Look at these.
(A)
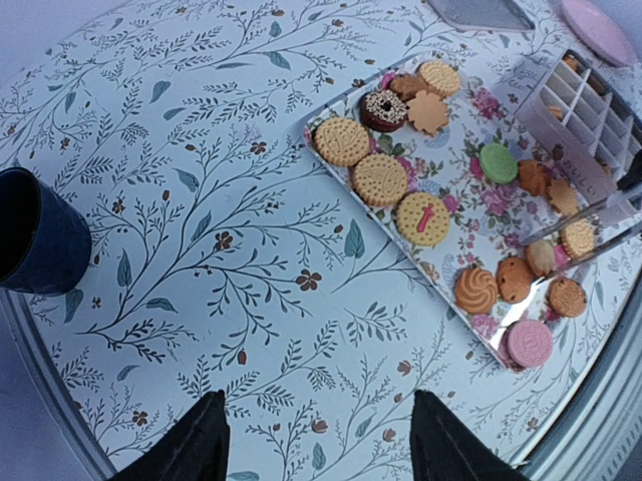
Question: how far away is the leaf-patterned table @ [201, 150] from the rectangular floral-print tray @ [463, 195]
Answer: Around 245 millimeters.

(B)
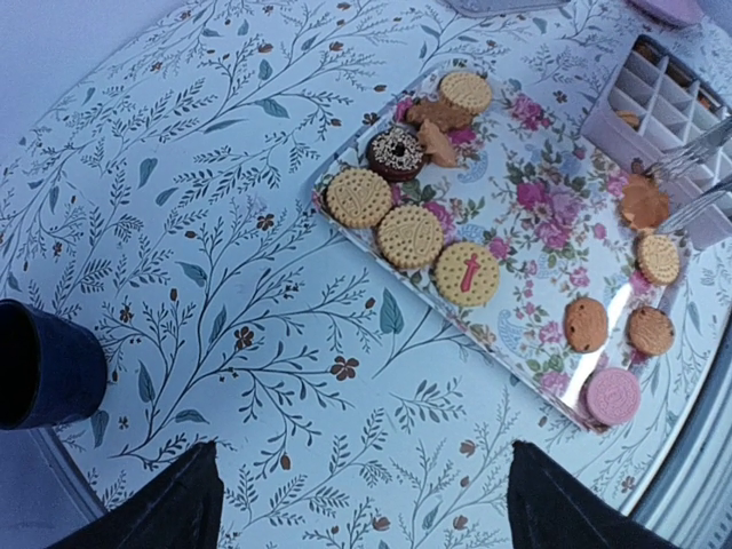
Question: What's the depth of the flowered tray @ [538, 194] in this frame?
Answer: Around 298 millimeters.

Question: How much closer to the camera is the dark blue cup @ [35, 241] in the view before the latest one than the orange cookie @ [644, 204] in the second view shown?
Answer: 94 millimeters.

